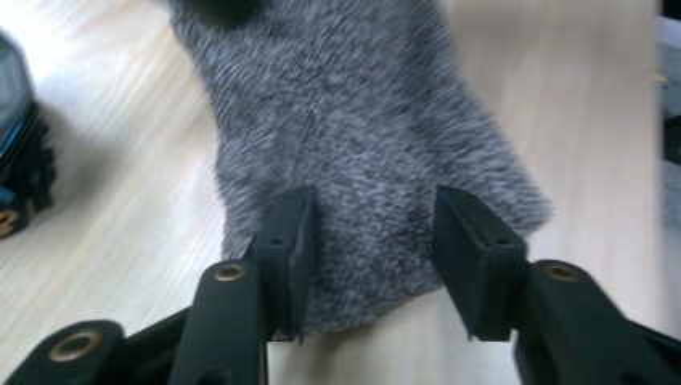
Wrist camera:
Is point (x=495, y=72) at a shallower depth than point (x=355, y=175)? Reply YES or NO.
NO
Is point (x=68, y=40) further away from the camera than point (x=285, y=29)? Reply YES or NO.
YES
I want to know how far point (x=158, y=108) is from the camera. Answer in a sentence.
From the look of it, point (x=158, y=108) is 5.6 inches from the camera.
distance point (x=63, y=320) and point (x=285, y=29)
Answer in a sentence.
In the real scene, point (x=63, y=320) and point (x=285, y=29) are separated by 4.7 inches, point to point.
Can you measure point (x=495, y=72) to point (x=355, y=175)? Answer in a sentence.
As the crow flies, point (x=495, y=72) to point (x=355, y=175) is 4.0 inches.
